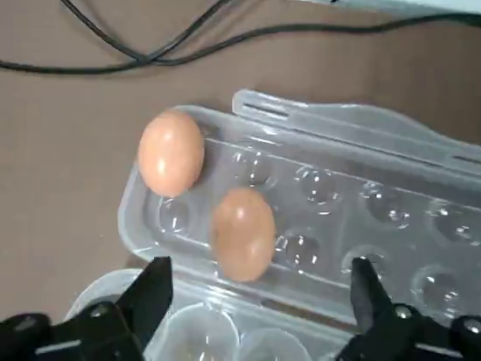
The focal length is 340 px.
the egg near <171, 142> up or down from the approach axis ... Up.
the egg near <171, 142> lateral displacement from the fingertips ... 6.3 centimetres left.
